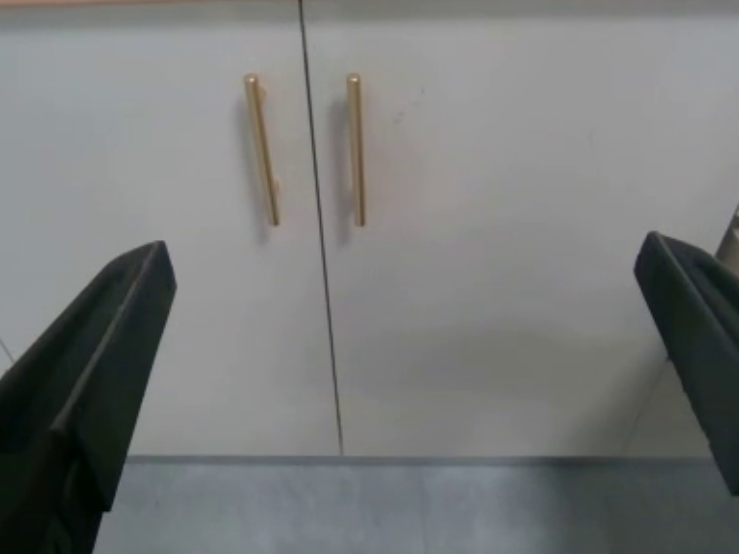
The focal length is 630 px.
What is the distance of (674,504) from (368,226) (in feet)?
2.351

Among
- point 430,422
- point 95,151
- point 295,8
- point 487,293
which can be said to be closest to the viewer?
point 295,8

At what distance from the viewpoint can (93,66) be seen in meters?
0.499

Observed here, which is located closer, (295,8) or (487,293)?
(295,8)

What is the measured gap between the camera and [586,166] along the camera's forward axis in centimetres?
57.4

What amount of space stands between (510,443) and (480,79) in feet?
1.893

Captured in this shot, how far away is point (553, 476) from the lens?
996 mm

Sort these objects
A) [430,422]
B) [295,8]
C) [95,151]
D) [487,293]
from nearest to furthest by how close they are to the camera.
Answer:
[295,8] → [95,151] → [487,293] → [430,422]

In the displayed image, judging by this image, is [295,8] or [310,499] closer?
[295,8]

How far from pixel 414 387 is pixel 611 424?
0.299 metres

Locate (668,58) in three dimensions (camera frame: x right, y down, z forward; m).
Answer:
(0.241, -0.176, 0.501)

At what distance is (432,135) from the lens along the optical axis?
54.9 centimetres

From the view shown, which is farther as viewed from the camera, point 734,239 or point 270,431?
point 270,431

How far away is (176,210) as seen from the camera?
0.602m

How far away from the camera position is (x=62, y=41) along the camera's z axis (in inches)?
19.04

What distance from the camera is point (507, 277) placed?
2.206 feet

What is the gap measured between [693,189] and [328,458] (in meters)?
0.674

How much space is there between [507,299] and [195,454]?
1.704ft

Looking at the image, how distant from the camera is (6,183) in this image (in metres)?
0.580

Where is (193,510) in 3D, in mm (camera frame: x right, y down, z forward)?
(-274, 363, 950)

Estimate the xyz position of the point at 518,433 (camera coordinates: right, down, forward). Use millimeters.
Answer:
(213, 225, 887)

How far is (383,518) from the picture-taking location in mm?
944

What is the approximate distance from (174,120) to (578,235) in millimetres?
404
